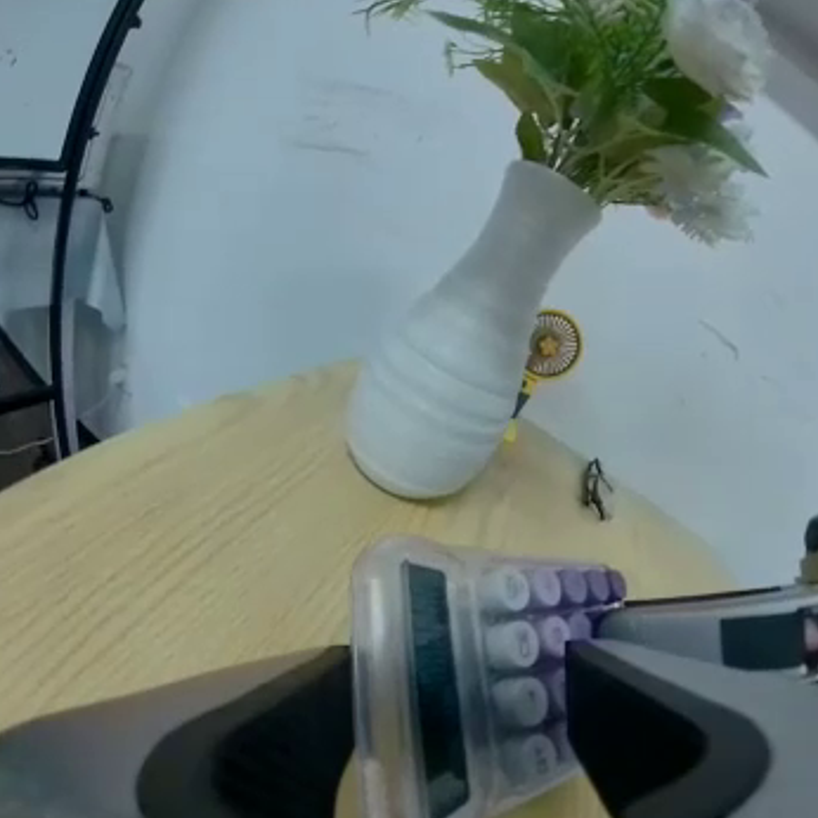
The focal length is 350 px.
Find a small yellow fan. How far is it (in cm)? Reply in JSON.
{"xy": [554, 353], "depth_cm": 35.5}
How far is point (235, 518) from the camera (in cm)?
15.1
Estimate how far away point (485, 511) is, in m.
0.259
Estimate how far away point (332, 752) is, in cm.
8.2
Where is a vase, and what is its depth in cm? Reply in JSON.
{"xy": [433, 400], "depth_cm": 18.0}
